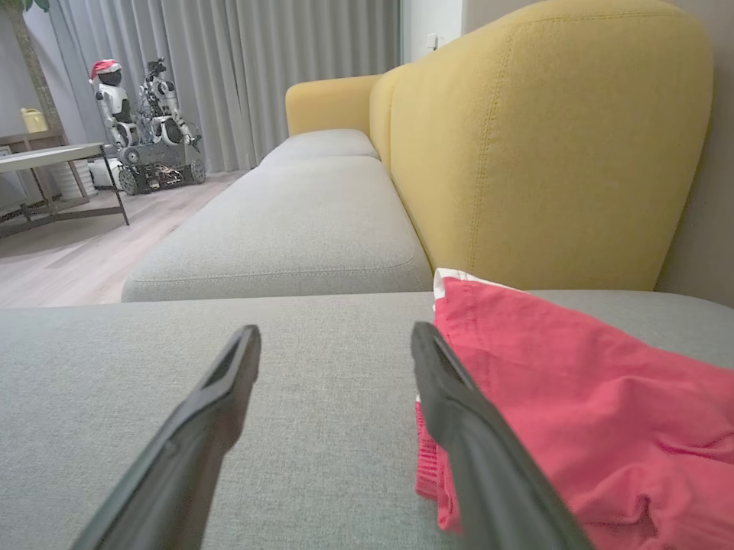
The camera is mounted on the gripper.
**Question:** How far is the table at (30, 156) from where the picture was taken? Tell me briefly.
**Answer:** Somewhere near 171 centimeters.

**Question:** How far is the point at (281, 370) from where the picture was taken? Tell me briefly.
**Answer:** Somewhere near 31 centimeters.

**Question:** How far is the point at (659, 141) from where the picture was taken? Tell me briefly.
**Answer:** Somewhere near 50 centimeters.

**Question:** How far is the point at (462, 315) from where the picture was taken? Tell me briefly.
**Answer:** Somewhere near 23 centimeters.

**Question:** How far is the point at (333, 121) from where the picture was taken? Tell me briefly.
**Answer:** Somewhere near 277 centimeters.

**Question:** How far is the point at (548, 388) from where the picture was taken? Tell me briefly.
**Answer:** Somewhere near 20 centimeters.

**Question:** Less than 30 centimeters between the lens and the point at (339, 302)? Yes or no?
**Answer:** No.

